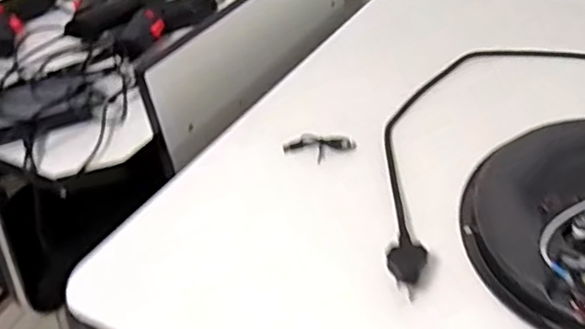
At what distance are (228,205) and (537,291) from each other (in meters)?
0.293

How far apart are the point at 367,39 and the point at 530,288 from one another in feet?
1.484

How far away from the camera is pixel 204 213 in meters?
0.606

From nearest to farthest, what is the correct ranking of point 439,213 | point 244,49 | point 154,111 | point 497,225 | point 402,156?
point 497,225 < point 439,213 < point 402,156 < point 154,111 < point 244,49

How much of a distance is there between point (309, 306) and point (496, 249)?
0.154 metres

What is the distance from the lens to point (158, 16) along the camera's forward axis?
0.852m

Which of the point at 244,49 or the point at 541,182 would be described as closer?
the point at 541,182

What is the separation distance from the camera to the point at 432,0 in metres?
0.850

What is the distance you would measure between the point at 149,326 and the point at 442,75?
1.333ft

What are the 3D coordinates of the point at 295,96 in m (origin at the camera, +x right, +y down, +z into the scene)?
(0.005, -0.080, 0.721)

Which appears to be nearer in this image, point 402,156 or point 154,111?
point 402,156

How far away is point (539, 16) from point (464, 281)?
46.8cm

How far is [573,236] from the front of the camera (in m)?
0.458

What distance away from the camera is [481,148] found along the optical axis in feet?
1.925

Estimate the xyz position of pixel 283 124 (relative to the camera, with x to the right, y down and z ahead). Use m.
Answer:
(-0.008, -0.044, 0.676)

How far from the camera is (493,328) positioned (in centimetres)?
45.3

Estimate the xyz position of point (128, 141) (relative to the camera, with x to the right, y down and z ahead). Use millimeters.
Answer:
(-177, -28, 718)

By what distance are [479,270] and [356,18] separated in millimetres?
465

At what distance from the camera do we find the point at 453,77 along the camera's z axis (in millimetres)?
689

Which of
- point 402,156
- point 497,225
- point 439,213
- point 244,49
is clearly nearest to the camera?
point 497,225

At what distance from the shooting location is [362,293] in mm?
498

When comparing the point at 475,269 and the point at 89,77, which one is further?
the point at 89,77

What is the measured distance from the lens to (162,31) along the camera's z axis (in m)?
0.862
